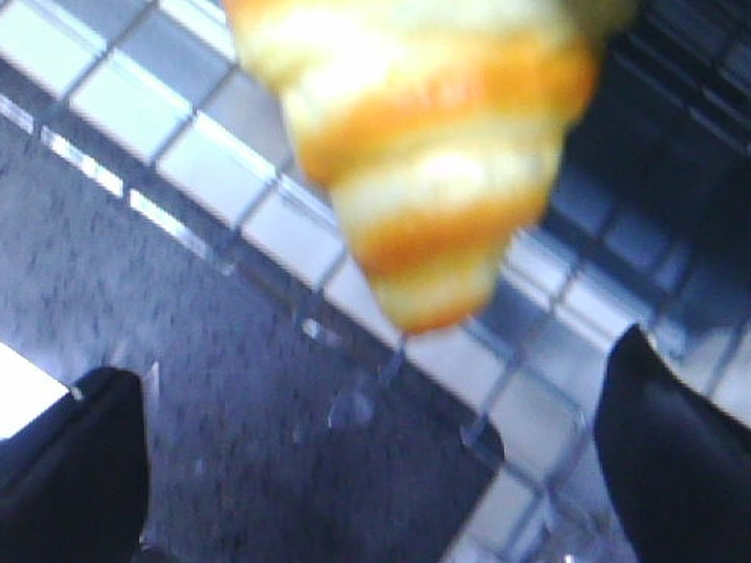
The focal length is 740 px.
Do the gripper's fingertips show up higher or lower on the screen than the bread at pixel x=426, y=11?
lower

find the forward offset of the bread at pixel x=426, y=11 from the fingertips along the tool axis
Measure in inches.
~1.8 inches

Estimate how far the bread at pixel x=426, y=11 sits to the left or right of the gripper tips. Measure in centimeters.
right 1.0 centimeters

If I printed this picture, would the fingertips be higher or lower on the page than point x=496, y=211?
lower

